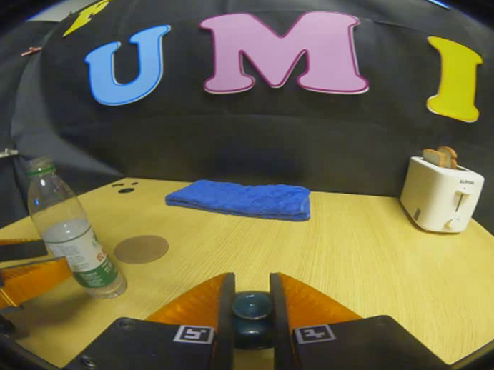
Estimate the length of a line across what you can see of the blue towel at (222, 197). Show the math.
True size ~ 31.6 cm
Edge pixels: (171, 193), (309, 204)
Apparent size = sqrt((309 - 171)**2 + (204 - 193)**2) = 138 px
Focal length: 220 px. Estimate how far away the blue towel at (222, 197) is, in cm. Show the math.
Depth = focal length * true size / apparent size = 220 * 31.6 / 138 = 50.4 cm
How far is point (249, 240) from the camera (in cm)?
36.3
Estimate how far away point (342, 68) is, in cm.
32.1
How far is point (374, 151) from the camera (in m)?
0.435
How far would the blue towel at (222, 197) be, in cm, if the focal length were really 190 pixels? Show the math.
Depth = focal length * true size / apparent size = 190 * 31.6 / 138 = 43.5 cm
